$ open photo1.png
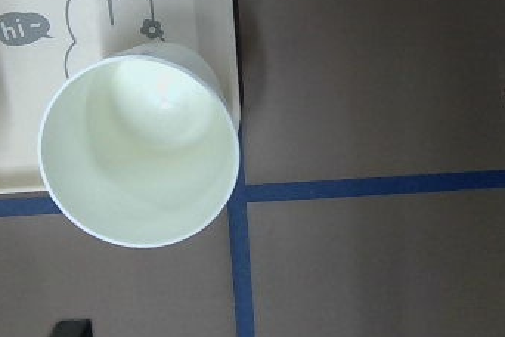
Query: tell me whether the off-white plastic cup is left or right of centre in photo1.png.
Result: Left
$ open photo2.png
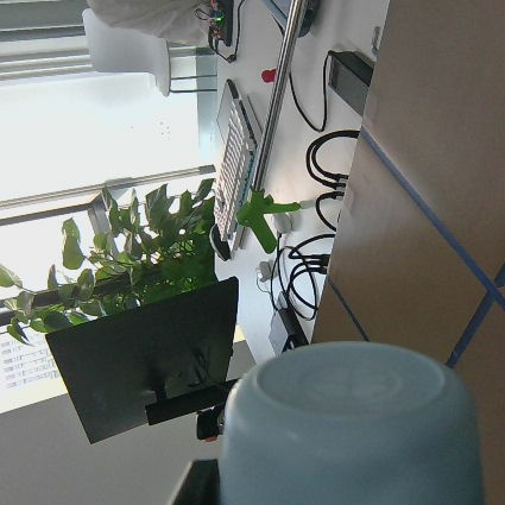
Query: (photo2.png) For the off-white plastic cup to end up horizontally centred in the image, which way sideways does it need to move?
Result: Left
